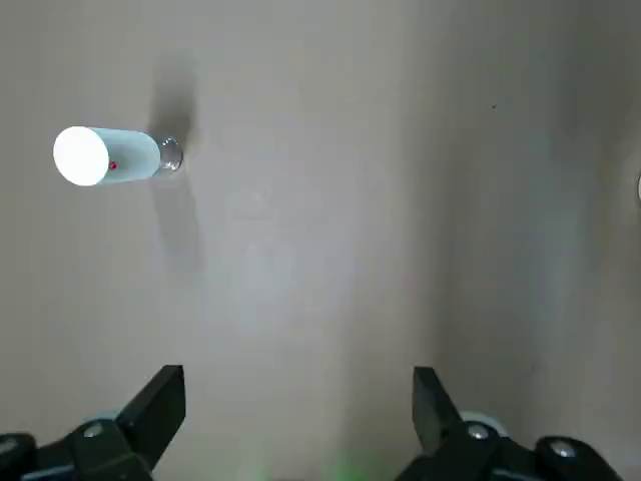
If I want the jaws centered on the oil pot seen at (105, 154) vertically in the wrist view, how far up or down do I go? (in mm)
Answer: Up by 112 mm.
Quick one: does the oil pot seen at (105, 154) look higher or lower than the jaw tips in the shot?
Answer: Higher.
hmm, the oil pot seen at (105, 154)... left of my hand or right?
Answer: Left.
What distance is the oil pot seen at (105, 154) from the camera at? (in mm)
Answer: 387 mm.
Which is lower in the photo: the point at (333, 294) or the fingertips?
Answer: The fingertips.
